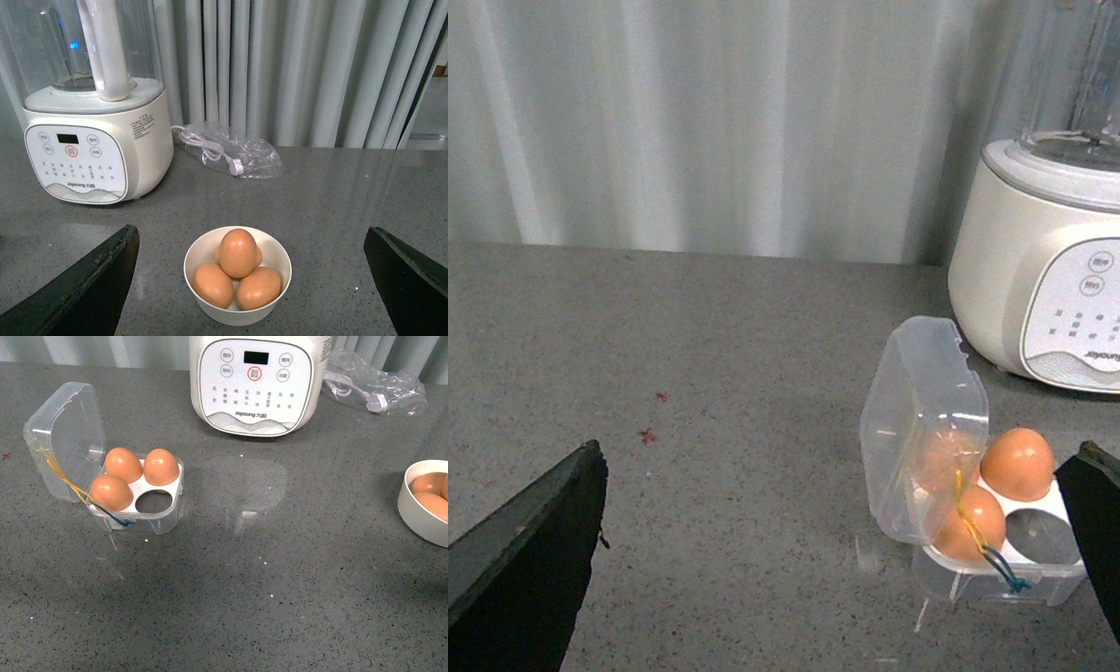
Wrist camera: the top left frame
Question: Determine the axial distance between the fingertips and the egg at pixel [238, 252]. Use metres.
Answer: 0.135 m

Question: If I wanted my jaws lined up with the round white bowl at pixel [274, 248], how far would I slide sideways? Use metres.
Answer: right: 0.052 m

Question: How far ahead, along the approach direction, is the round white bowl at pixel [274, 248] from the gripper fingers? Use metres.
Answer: 0.170 m

